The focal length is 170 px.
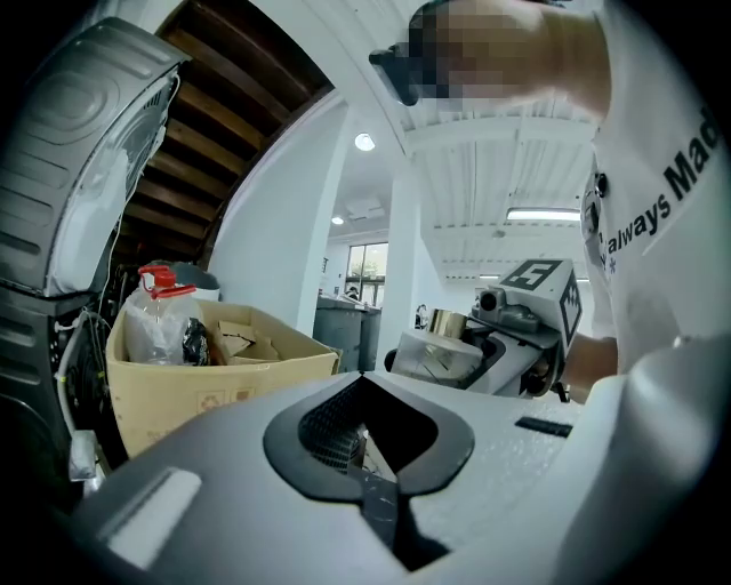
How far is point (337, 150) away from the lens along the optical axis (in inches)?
32.24

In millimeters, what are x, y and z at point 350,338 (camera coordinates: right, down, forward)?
(-114, 341, 1185)

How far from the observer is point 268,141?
100.2 cm

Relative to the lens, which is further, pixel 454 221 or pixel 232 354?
pixel 454 221

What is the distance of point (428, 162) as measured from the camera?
164.3cm

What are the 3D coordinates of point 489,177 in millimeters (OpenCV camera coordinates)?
(1489, -1370, 1601)

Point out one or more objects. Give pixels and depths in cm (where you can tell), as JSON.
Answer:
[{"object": "cardboard box", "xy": [218, 371], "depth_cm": 22.5}, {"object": "red-capped plastic bottle", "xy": [161, 309]}]

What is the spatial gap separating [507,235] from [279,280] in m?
3.472

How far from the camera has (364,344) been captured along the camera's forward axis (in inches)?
56.93

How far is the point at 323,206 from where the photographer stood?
30.15 inches

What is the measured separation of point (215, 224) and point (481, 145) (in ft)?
9.239

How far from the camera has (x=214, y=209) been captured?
4.252 feet

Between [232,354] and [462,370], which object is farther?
[232,354]

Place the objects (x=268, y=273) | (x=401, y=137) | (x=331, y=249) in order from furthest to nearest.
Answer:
(x=331, y=249)
(x=401, y=137)
(x=268, y=273)

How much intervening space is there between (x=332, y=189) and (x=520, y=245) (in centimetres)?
405.1

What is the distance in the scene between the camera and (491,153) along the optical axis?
127.8cm

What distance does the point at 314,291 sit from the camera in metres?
0.735

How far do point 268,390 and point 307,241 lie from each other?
0.598m
